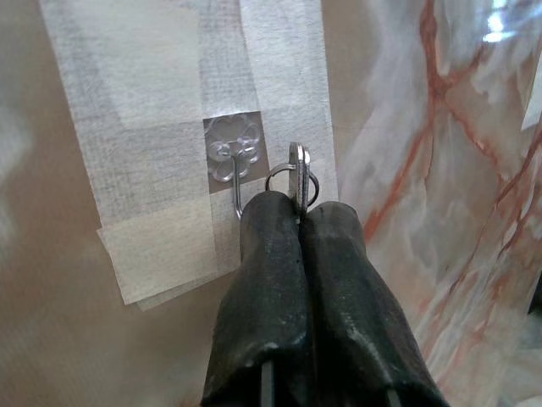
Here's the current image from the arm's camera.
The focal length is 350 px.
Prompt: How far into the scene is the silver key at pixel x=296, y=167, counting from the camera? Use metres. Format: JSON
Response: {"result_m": 0.104}

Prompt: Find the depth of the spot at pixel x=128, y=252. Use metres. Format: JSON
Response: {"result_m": 0.103}

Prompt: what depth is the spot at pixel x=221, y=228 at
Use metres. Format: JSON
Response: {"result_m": 0.120}

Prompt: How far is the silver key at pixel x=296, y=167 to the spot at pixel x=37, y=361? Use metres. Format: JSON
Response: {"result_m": 0.092}

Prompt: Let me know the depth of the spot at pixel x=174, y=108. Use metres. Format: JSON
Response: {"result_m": 0.098}

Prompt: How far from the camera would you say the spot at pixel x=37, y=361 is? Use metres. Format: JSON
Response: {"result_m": 0.096}

